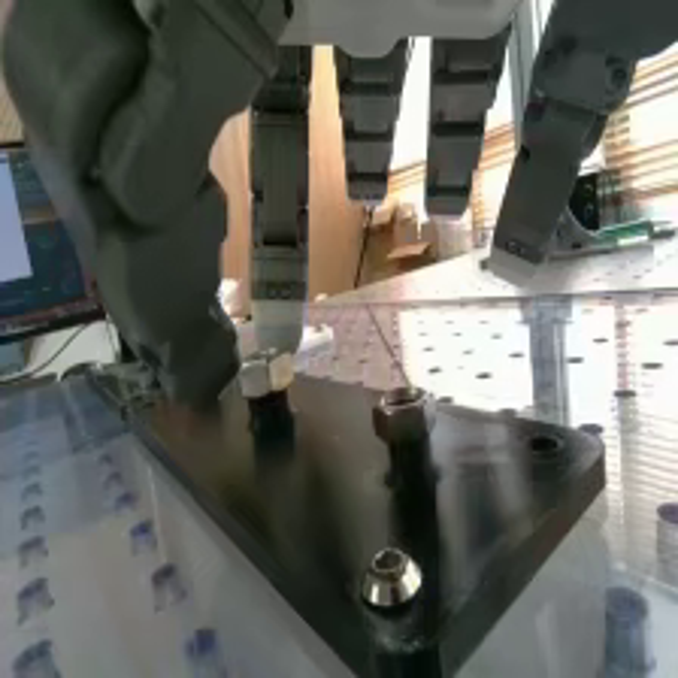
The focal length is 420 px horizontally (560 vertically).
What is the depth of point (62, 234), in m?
0.918
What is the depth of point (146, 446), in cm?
17.3
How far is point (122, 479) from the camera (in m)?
0.149
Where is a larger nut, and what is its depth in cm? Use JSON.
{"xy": [407, 416], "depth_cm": 8.8}
